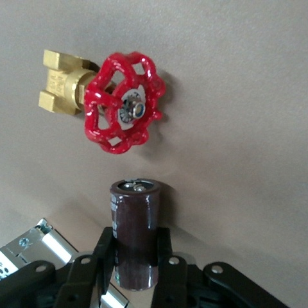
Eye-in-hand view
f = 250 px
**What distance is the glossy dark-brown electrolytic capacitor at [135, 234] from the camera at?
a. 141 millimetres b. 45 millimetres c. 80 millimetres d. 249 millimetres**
a

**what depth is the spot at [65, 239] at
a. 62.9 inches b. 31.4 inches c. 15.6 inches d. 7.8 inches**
d

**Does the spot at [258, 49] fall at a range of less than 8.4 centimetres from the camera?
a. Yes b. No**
b

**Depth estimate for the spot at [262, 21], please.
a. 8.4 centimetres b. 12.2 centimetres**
b

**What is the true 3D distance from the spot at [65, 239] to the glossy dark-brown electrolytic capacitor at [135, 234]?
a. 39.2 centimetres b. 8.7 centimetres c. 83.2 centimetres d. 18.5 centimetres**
b

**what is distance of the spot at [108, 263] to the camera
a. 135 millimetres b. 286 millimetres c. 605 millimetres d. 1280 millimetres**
a

